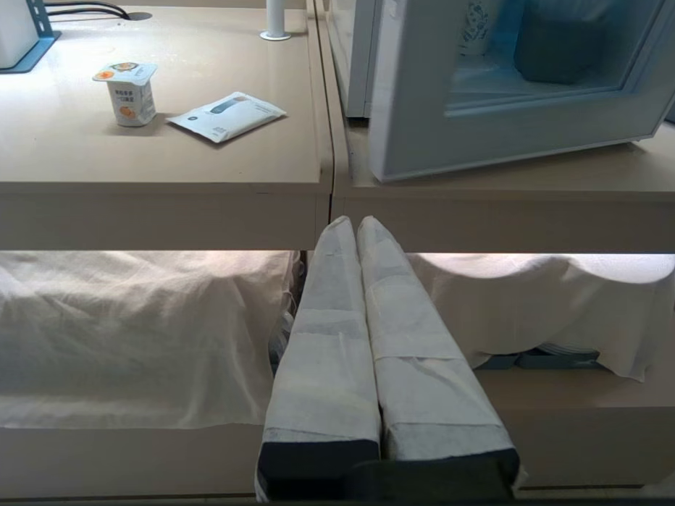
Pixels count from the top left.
Please compute the straight-line distance between the cup located at (126,93) and the spot at pixel (62,186). Answer: About 5.5 in apart.
Please compute the straight-line distance between the spot at pixel (426,85) and the spot at pixel (221,490). Answer: About 37.5 in apart.
Please compute the straight-line distance between the spot at pixel (203,484) and the spot at pixel (91,22). Answer: About 38.1 in apart.
Please compute the straight-line distance between the spot at pixel (644,457) and the spot at pixel (100,227). Answer: About 46.6 in apart.
Verify: the spot at pixel (100,227) has smaller depth from the camera than the spot at pixel (91,22). Answer: yep
Which sits closer to the camera, the cup located at (126,93) or the spot at pixel (203,484), in this frame? Answer: The cup located at (126,93).
Is the spot at pixel (62,186) nearer than 40 in to the camera or not? Answer: yep
